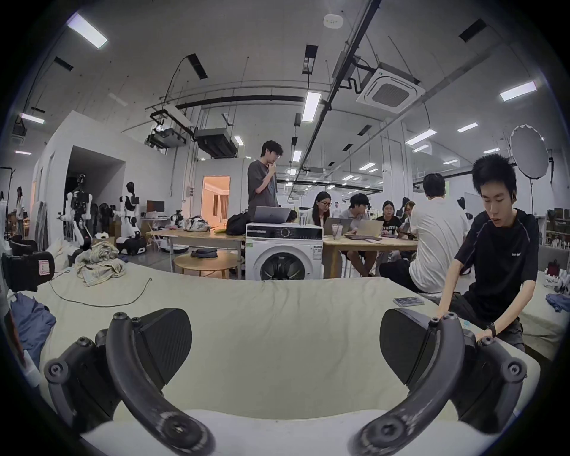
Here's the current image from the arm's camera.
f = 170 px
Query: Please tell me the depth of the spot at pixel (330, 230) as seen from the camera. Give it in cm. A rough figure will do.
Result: 144
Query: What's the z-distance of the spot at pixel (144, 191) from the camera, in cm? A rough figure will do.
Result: 394
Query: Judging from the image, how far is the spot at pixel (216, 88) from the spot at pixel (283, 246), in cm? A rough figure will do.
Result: 514
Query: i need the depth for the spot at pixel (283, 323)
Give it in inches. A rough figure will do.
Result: 19
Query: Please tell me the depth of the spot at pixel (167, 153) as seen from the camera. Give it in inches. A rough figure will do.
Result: 194
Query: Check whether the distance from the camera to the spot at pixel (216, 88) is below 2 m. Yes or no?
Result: No
